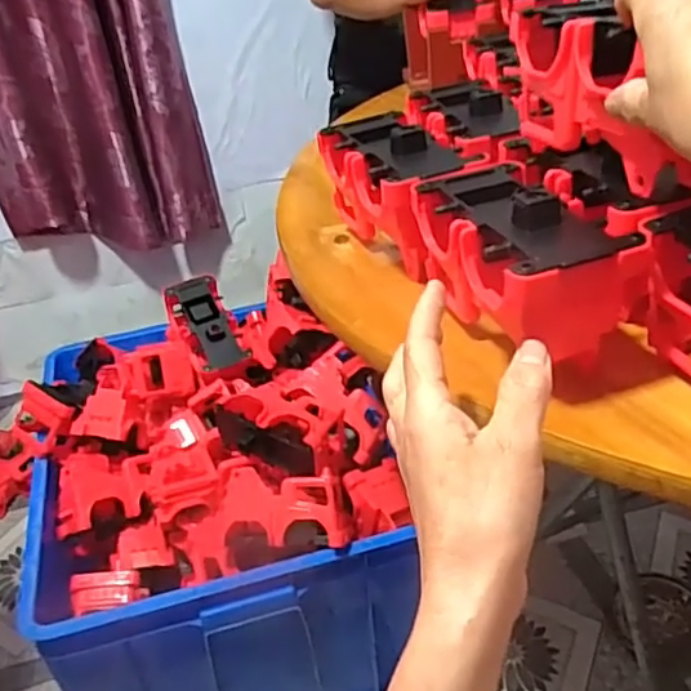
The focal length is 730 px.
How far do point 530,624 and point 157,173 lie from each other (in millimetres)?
1051

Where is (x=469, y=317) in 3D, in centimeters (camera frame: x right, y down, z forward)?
(8.1, -1.8, 47.3)

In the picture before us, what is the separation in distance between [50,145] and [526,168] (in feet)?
3.651

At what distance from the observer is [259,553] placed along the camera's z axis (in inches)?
35.84

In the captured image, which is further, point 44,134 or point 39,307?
point 39,307

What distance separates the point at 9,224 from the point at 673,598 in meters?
1.388

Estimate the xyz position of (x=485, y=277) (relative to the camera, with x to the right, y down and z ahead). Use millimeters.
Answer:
(81, -39, 423)

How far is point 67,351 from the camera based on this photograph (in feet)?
3.897

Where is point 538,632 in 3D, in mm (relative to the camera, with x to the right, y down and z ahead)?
(288, 429, 1085)

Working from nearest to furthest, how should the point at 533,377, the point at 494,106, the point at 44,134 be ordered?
the point at 533,377, the point at 494,106, the point at 44,134

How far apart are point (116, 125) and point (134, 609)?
0.913 meters

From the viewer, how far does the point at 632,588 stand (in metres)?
0.872

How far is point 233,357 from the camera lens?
1015 mm

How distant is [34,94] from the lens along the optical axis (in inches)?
51.71

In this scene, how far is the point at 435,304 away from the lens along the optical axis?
1.154 ft

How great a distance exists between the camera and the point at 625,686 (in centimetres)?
100.5

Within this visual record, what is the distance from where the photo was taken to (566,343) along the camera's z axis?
1.355 ft

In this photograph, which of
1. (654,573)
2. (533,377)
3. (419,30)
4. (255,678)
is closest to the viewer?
(533,377)

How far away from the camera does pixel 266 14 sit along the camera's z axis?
1.406 metres

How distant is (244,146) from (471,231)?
1193mm

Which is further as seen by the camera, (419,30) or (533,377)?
(419,30)

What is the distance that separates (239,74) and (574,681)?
122.5 cm

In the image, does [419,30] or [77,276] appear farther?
[77,276]
